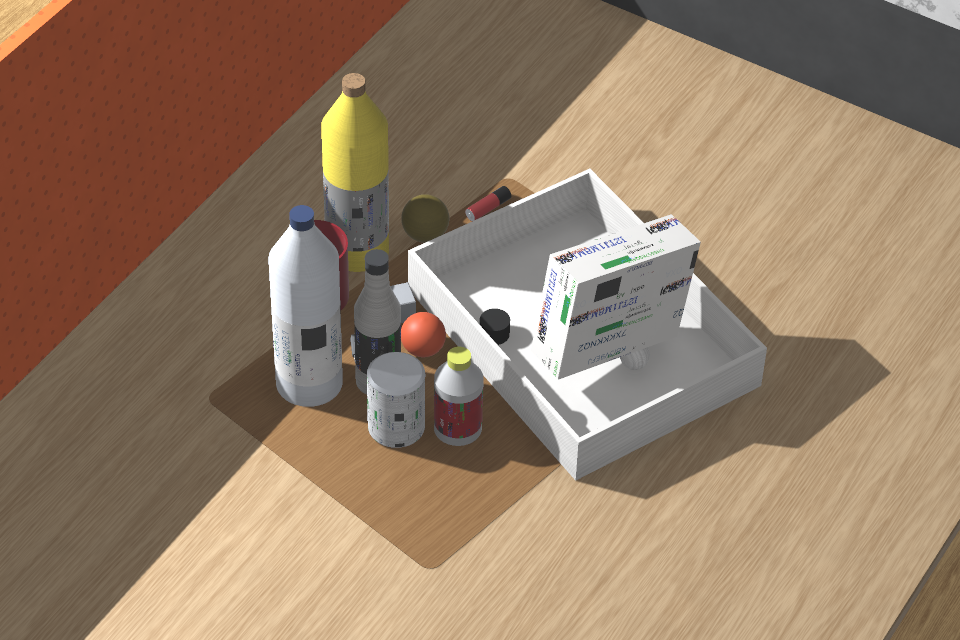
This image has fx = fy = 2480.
Q: In three-dimensional space, how far apart are the ball at (425,218) and the cap at (496,324)?
A: Somewhere around 0.20 meters.
Q: Looking at this photo, what's the depth of the bottle at (375,316)?
A: Maybe 3.15 meters.
Q: How far is the bottle at (375,316) from the box at (614,296)?
A: Roughly 0.30 meters.
